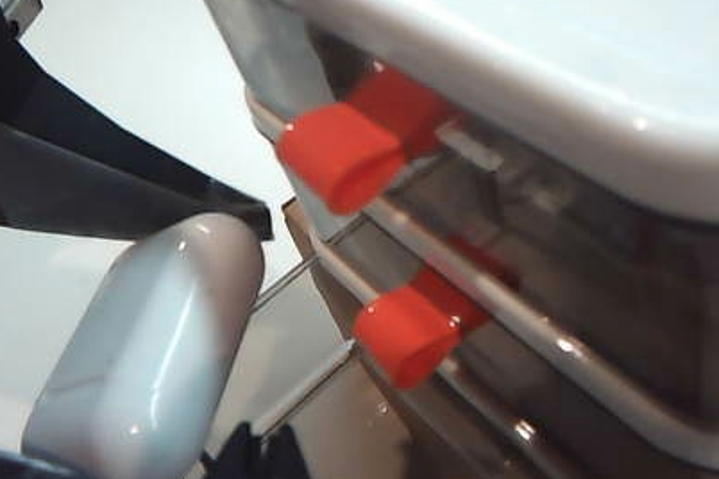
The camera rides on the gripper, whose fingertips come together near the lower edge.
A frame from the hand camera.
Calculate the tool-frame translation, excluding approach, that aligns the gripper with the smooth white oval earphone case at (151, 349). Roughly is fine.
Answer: left: 3 cm and down: 3 cm
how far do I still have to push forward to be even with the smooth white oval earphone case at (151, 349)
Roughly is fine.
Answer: about 5 cm
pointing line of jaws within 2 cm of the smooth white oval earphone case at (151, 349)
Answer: no
